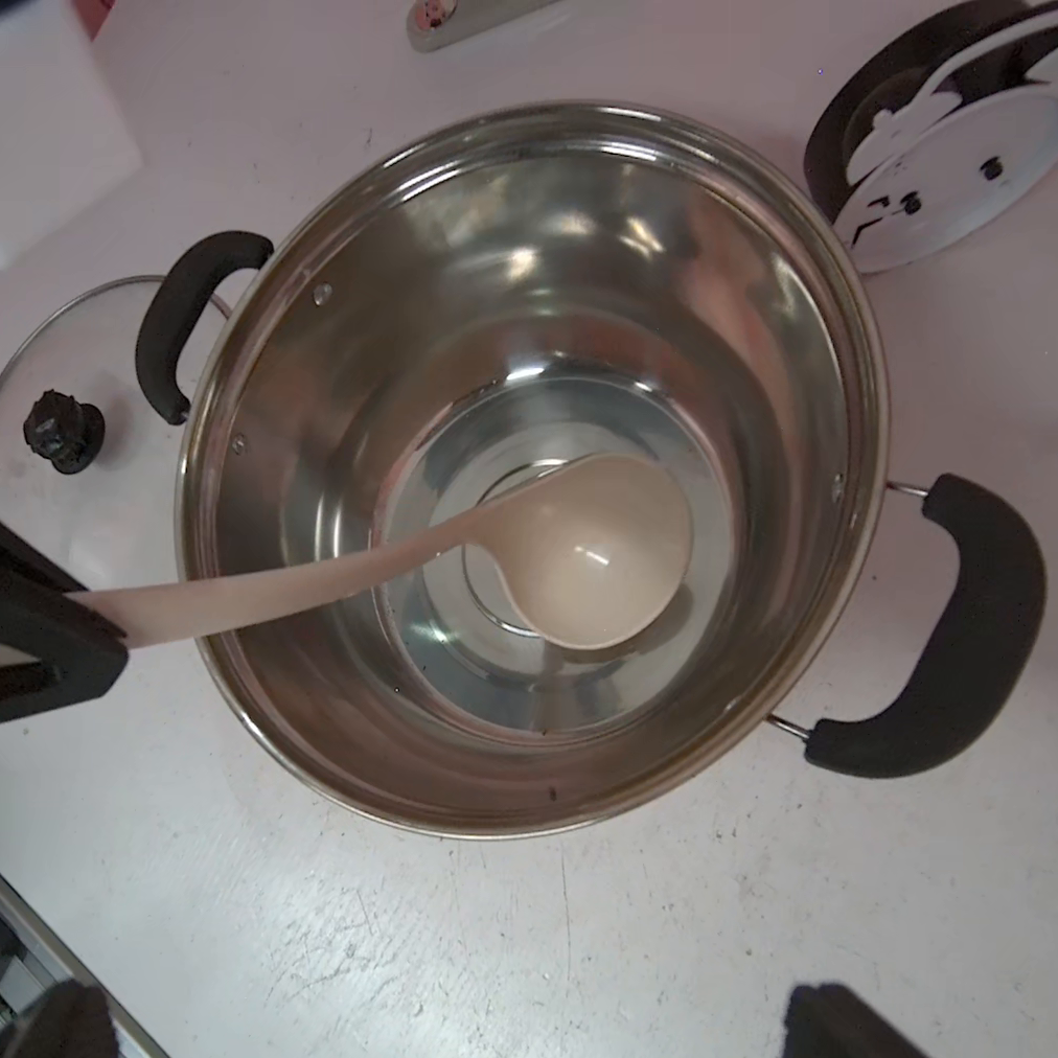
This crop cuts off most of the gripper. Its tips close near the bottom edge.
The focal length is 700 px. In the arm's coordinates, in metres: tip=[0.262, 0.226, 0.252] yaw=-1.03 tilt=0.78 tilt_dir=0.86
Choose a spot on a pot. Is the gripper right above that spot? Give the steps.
Pot: at (568, 284)
Spot straight below the gripper: (622, 890)
Error right in the picture ~ -0.006 m
Error up in the picture ~ 0.253 m
Picture right, in the arm's axes = (cos(yaw), sin(yaw)) = (cos(-1.03), sin(-1.03)) = (0.515, -0.857)
Picture up, in the arm's axes = (-sin(yaw), cos(yaw)) = (0.857, 0.515)
Move = error right * picture right + error up * picture up = -0.006 * (0.515, -0.857) + 0.253 * (0.857, 0.515) = (0.214, 0.135) m
Goal = tip + move = (0.262, 0.226) + (0.214, 0.135) = (0.476, 0.361) m
Distance to move = sqrt(0.214**2 + 0.135**2) = 0.253 m
Lined up (within 0.02 m)? 0.253 >= 0.02, so no
